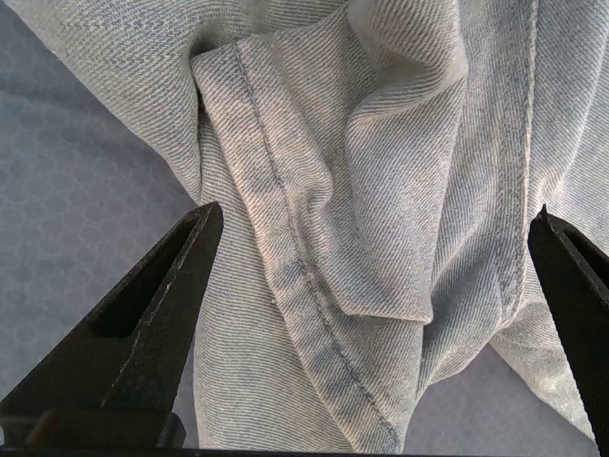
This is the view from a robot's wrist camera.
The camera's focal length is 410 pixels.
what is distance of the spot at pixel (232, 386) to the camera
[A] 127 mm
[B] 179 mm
B
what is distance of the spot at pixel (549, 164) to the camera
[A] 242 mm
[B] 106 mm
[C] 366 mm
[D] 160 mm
D
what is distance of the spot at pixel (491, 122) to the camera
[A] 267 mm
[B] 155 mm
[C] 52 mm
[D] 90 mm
B
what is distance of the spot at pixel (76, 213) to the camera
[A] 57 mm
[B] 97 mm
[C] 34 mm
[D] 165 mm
D
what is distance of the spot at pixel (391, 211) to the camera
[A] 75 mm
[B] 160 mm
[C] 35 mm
B
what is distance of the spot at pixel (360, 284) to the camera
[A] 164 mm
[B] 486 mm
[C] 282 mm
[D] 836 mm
A
